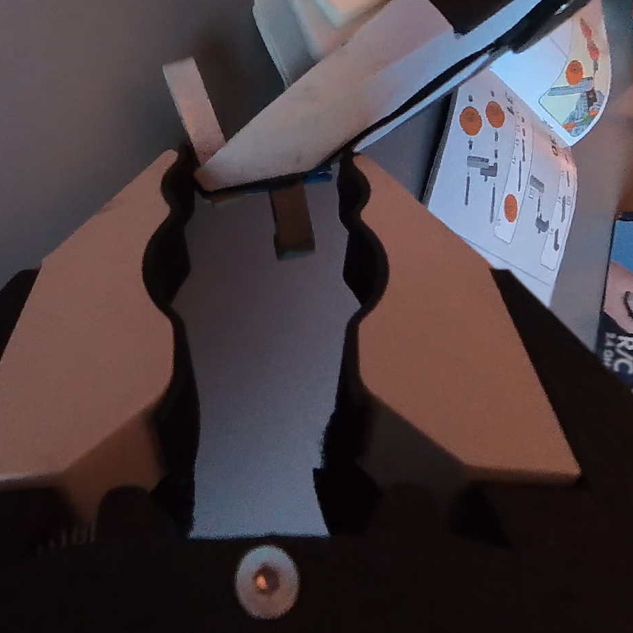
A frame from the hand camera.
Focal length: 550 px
Prompt: Which one is closer up, the spot at (333, 336) or the spot at (515, 204)?
Response: It looks like the spot at (333, 336) is nearer.

Prompt: hey which is further back, the spot at (263, 149) or the spot at (543, 117)
Response: The spot at (543, 117), it's more distant.

Prompt: From where this photo was taken, how far away is the spot at (499, 44) (inches)?
Response: The camera is 6.2 inches from the spot at (499, 44).

Prompt: Give me the depth of the spot at (545, 237). Report lengths in inches.
Response: 11.5 inches from the camera.

